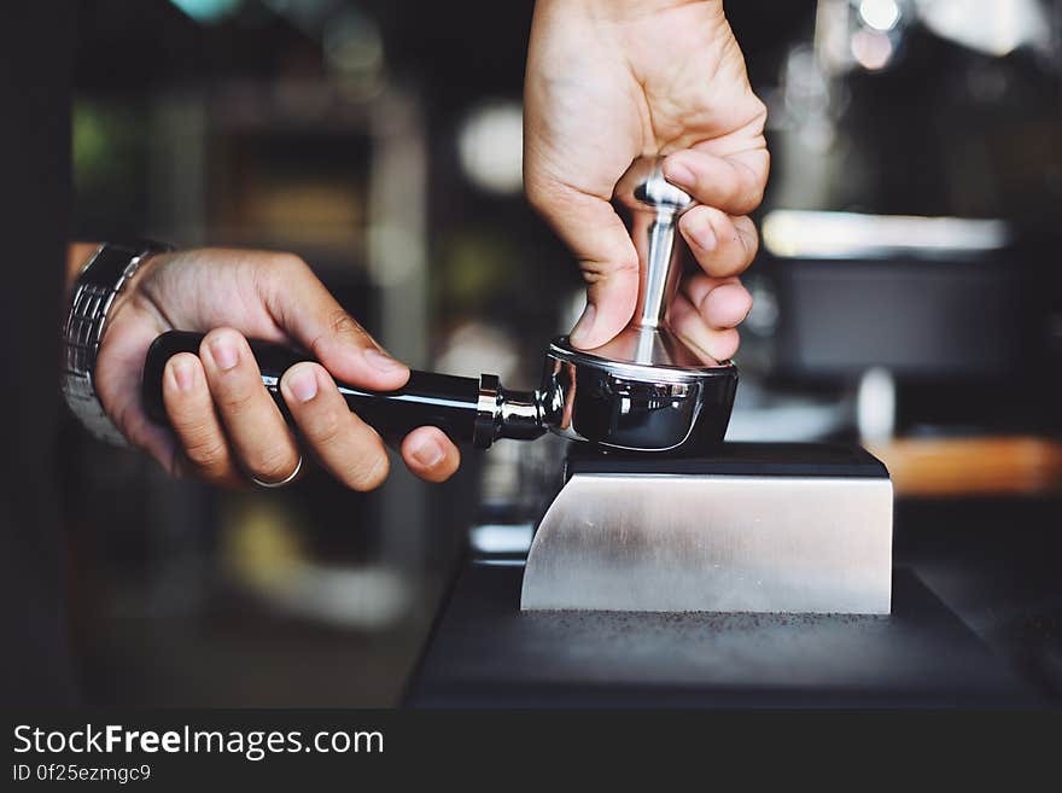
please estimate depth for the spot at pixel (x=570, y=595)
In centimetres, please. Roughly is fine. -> Maybe 51cm.
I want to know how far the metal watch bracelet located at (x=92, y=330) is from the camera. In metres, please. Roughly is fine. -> Close to 0.64m.
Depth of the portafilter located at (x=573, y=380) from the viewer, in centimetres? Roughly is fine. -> I'd say 53cm.
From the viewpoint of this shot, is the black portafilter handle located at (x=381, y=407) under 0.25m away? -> nope
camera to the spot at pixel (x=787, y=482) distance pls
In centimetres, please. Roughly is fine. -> It's 51cm away.
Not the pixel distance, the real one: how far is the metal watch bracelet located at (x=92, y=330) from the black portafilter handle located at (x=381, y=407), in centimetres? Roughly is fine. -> 15cm or so.
